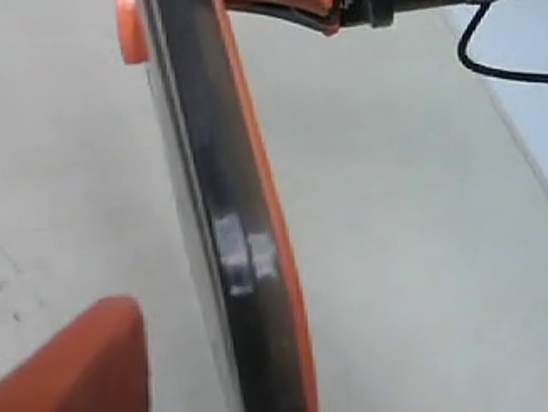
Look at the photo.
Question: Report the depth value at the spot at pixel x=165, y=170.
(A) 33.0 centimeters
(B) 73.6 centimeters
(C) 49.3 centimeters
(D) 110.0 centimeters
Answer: C

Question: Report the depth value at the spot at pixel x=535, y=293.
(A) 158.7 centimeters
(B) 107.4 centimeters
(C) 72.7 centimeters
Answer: C

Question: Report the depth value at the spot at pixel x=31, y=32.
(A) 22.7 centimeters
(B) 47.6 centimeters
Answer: B

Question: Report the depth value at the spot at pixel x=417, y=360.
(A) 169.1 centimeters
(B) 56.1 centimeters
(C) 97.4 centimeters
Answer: B

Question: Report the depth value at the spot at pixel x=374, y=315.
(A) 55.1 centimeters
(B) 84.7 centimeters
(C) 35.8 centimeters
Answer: A

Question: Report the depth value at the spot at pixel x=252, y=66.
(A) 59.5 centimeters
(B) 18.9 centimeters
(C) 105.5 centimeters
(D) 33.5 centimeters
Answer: A

